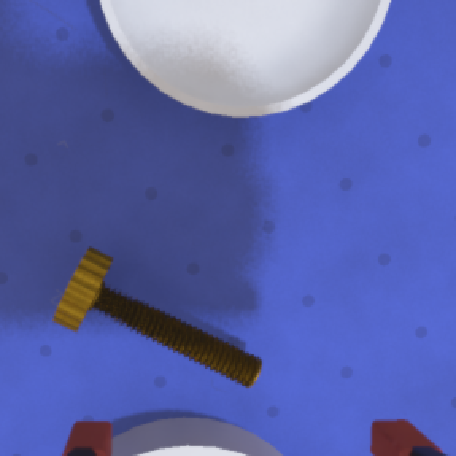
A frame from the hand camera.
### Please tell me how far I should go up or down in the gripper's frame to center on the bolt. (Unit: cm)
up: 1.3

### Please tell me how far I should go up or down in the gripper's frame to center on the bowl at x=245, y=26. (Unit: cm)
up: 11.4

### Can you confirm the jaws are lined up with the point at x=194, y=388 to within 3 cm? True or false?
True.

